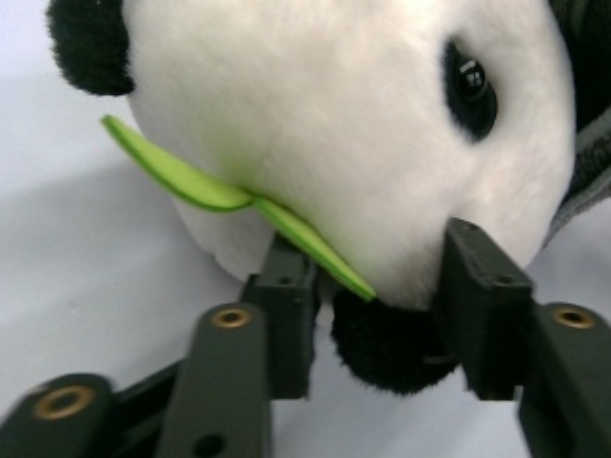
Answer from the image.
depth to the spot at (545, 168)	4.3 inches
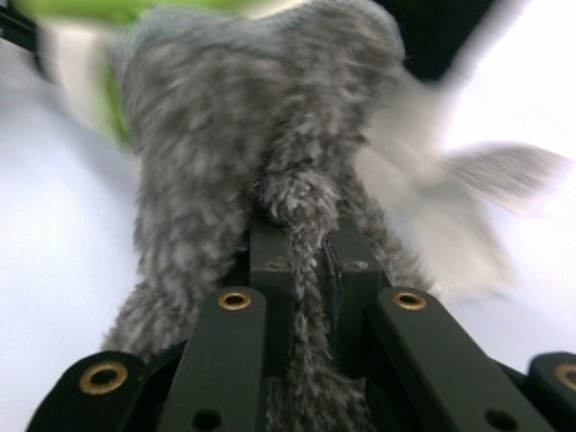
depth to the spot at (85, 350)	7.3 inches
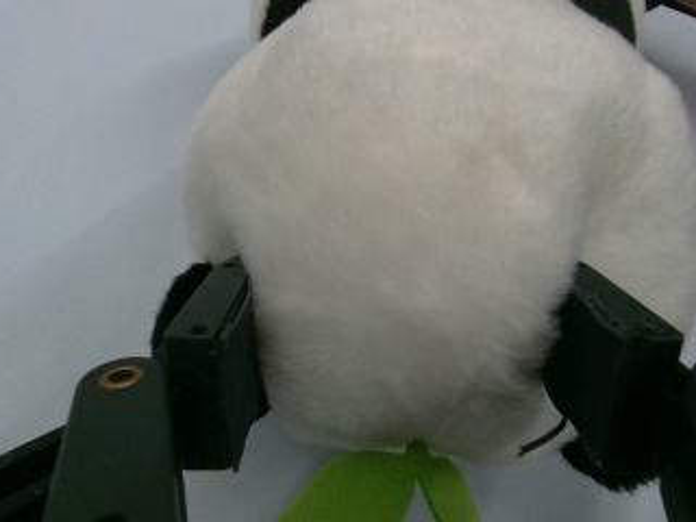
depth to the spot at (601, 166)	3.3 inches
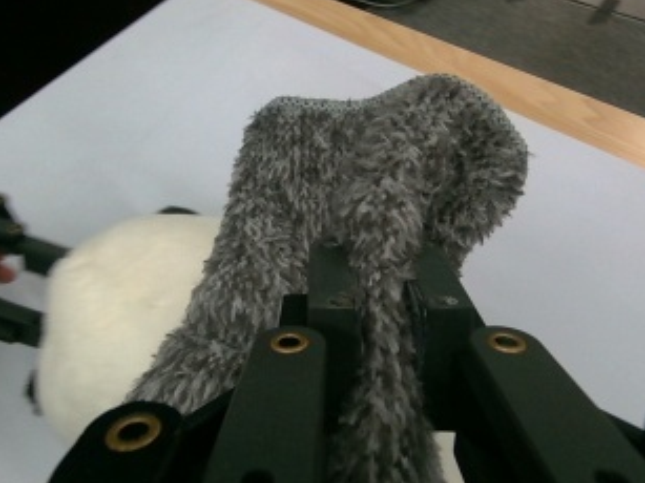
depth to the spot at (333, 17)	18.9 inches
